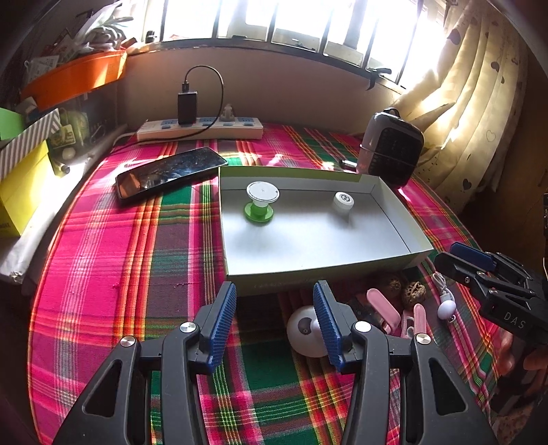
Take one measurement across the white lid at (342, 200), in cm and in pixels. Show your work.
Actual size ~ 2.6 cm
Edges: (334, 196), (352, 206)
Size in the image = sqrt((352 - 334)**2 + (206 - 196)**2) = 21 px
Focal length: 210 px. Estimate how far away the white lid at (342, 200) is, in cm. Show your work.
Distance from the camera = focal length * actual size / size in the image = 210 * 2.6 / 21 = 26.0 cm
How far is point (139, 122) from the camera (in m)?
0.427
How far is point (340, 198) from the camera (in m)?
0.256
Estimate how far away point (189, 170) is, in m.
0.259
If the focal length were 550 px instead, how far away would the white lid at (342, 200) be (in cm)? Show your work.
Distance from the camera = focal length * actual size / size in the image = 550 * 2.6 / 21 = 68.1 cm
